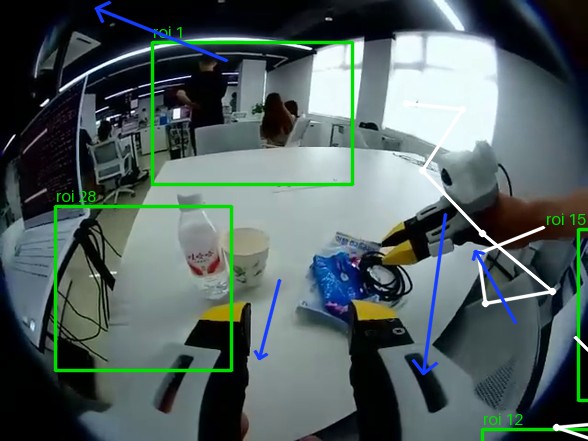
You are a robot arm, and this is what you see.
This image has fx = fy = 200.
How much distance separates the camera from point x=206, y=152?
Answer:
1.057 metres
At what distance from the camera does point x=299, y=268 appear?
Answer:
0.348 metres
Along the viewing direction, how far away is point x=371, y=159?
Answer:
1.170 metres
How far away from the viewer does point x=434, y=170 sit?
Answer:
1.290 metres
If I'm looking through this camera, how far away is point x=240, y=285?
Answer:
0.297 metres
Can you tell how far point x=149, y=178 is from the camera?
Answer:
2.611 metres
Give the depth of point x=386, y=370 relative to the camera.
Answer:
0.045 metres
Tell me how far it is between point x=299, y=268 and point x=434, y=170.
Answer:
1.538 metres
